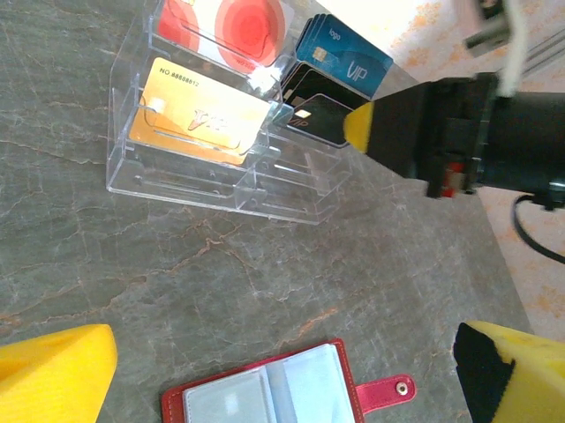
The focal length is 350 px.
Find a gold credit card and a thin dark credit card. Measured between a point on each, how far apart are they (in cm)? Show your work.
Gold credit card: at (192, 115), depth ~ 22.3 cm
Thin dark credit card: at (319, 118), depth ~ 27.7 cm
Offset in the image plane ~ 8.8 cm
Depth offset = 27.7 - 22.3 = 5.4 cm
Straight-line distance = sqrt(offset in the image plane**2 + depth offset**2) = sqrt(8.8**2 + 5.4**2) = 10.3 cm
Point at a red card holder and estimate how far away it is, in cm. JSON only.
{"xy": [391, 391], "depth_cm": 30.9}
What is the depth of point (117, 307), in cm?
19.8
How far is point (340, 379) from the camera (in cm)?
27.3
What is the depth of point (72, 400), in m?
0.080
